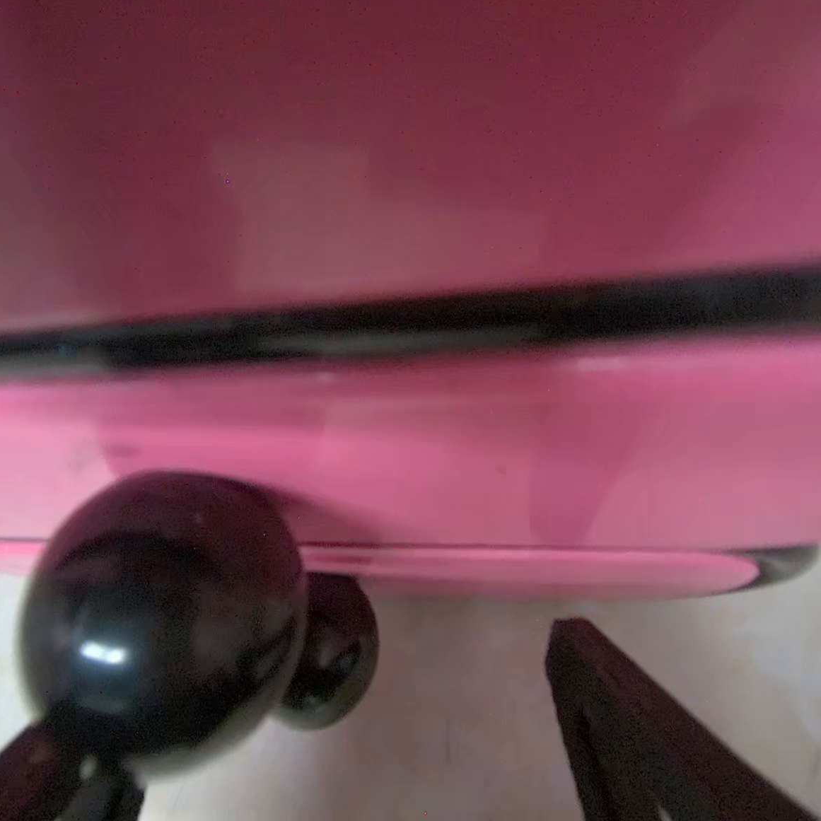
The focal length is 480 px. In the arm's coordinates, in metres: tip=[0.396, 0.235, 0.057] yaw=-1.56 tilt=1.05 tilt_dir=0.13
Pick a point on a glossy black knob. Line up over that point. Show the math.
Glossy black knob: pixel (161, 633)
Spot straight below the gripper: (385, 678)
Gap right in the image ≈ -0.009 m
Gap up in the image ≈ -0.003 m
Image right, in the arm's axes = (cos(yaw), sin(yaw)) = (cos(-1.56), sin(-1.56)) = (0.011, -1.000)
Image up, in the arm's axes = (-sin(yaw), cos(yaw)) = (1.000, 0.011)
Move = gap right × image right + gap up × image up = -0.009 × (0.011, -1.000) + (-0.003) × (1.000, 0.011) = (-0.003, 0.009) m
New position = tip + move = (0.396, 0.235) + (-0.003, 0.009) = (0.393, 0.244) m
Distance to move = √((-0.003)² + 0.009²) = 0.009 m
Lined up to begin with (within 0.02 m)? 0.009 < 0.02, so yes
